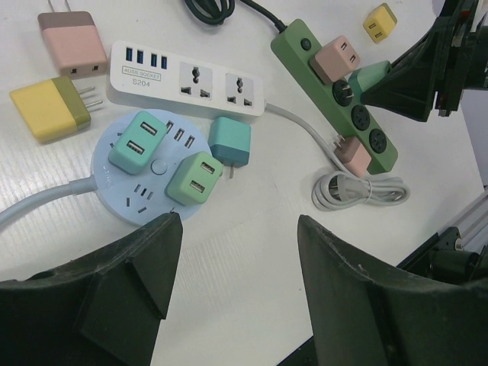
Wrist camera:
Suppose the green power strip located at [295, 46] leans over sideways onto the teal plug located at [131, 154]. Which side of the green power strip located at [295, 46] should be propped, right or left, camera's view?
left
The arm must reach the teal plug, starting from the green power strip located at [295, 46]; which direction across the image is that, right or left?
left
